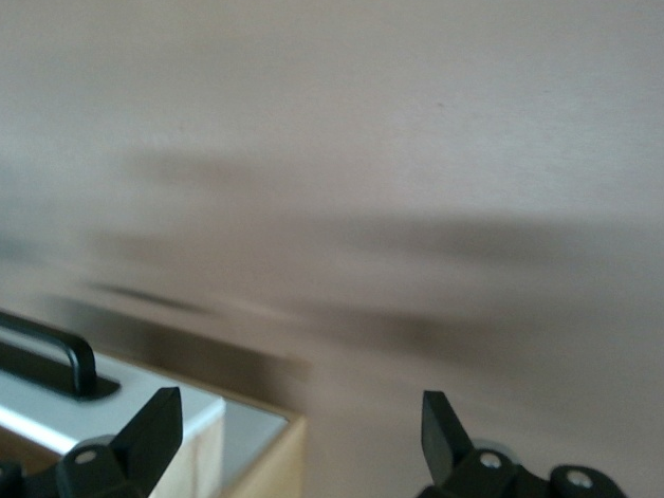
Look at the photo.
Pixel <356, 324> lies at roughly 35.5 cm from the camera.
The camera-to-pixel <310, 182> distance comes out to 35.2 cm.
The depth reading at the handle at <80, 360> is 27.5 cm.
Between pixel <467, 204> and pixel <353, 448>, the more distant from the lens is pixel <353, 448>.
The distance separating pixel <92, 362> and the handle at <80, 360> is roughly 0.9 cm.
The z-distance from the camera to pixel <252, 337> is 40.0 cm.
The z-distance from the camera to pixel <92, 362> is 28.2 cm.
